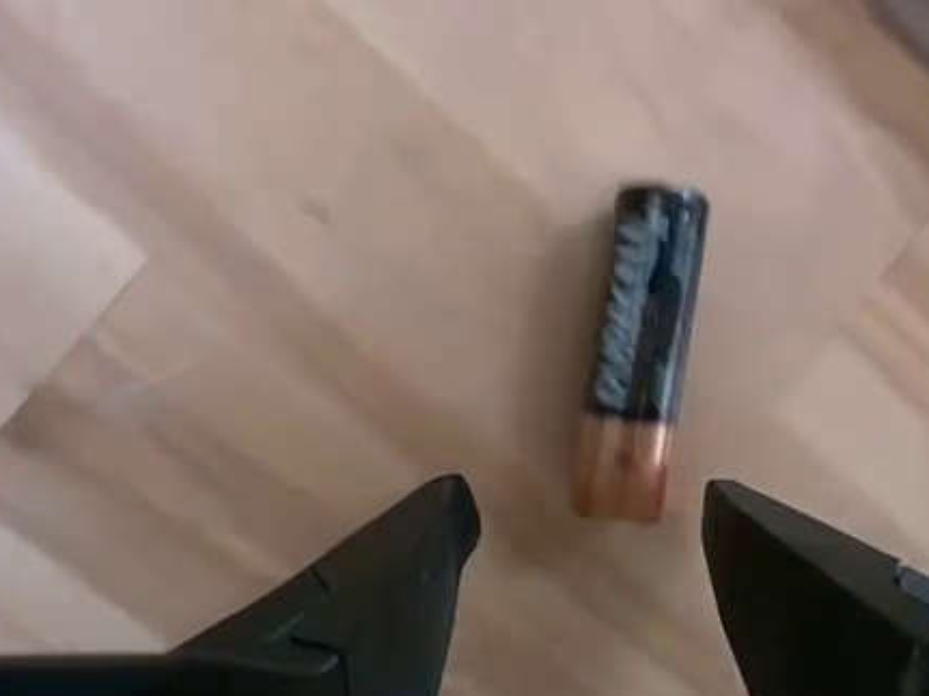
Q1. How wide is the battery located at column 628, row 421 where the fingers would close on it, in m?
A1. 0.012

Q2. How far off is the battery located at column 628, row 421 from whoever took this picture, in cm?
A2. 9.9

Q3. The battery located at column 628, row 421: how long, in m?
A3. 0.047

